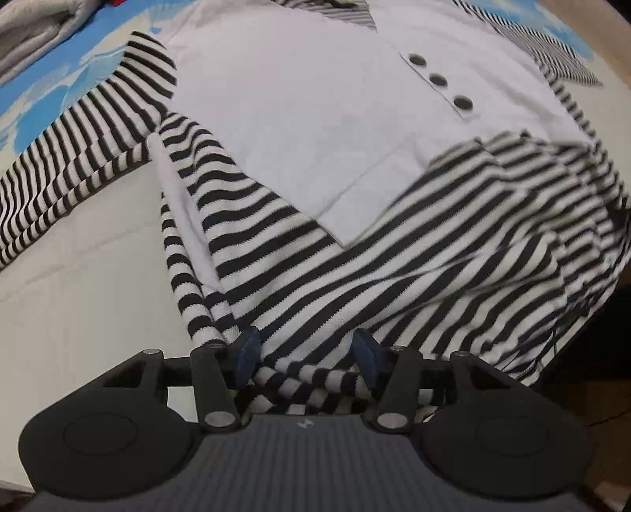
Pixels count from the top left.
(1) Range to pixel (x=151, y=195)? Round it. Tell me briefly.
Solution: Looks like 0.21 m.
(2) depth of pixel (x=235, y=32)
Round it. Answer in a sentence.
Solution: Its depth is about 0.27 m.
(3) What distance is there between pixel (x=495, y=202) and pixel (x=415, y=245)? Round it. Answer in a sentence.
Solution: That's roughly 0.09 m.
(4) Depth of pixel (x=342, y=349) from the viewer? Round it. Answer in a sentence.
Solution: It's 0.16 m away.
